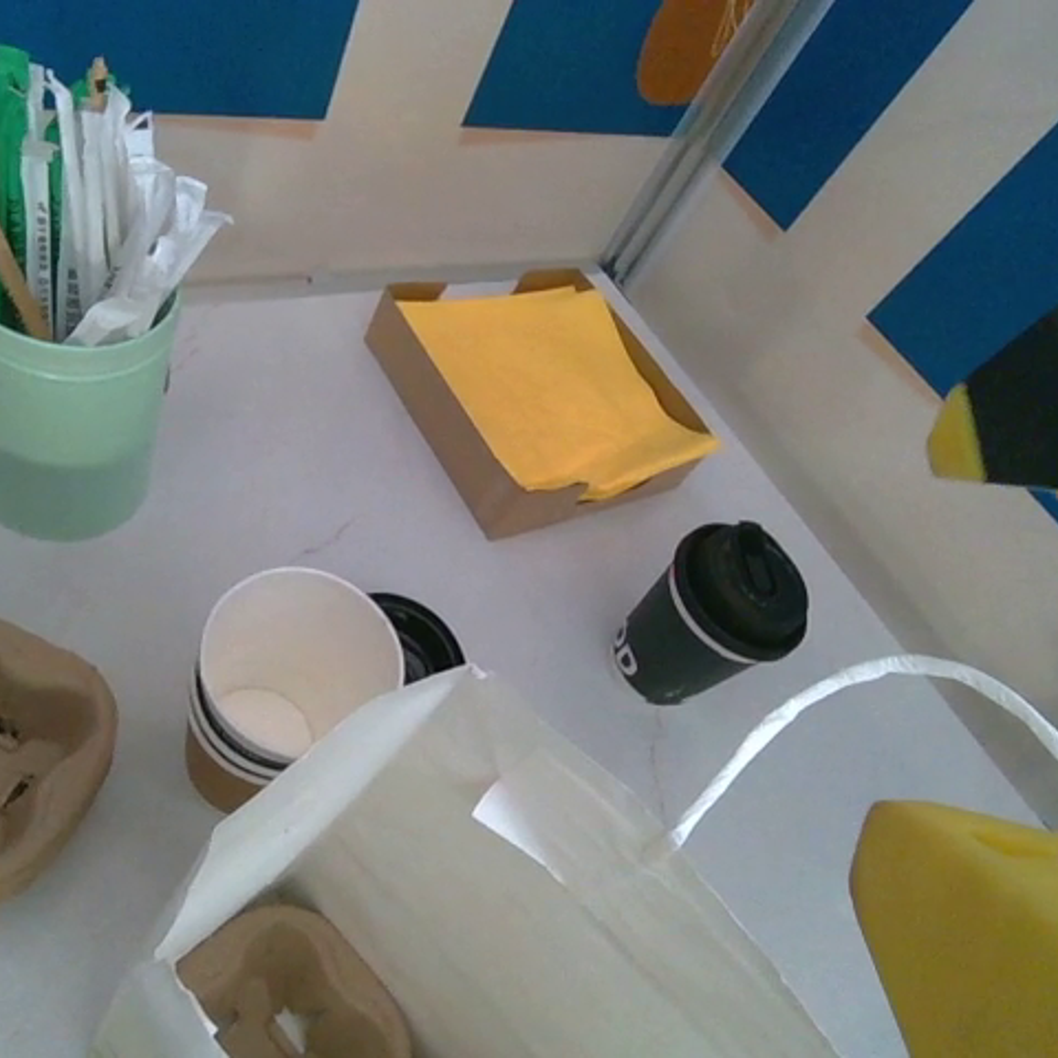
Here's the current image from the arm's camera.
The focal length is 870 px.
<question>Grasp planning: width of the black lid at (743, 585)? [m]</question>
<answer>Around 0.084 m.</answer>
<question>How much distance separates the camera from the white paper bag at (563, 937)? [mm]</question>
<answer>Around 276 mm.</answer>
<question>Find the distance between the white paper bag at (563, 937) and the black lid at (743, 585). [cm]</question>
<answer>Around 28.3 cm.</answer>
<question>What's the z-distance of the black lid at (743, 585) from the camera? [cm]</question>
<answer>Around 49.9 cm.</answer>
